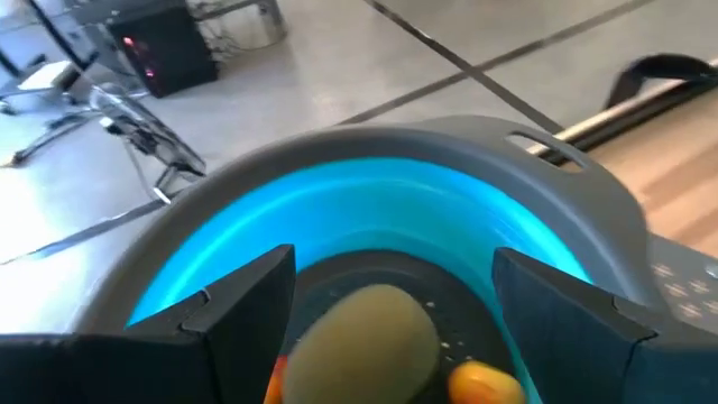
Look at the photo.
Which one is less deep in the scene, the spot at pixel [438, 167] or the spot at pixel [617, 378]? the spot at pixel [617, 378]
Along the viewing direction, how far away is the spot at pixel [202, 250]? 17cm
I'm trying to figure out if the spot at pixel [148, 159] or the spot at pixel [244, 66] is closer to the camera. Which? the spot at pixel [148, 159]
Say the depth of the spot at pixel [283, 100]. 218cm
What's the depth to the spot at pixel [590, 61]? 201cm
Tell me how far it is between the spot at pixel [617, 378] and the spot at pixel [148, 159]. 227cm
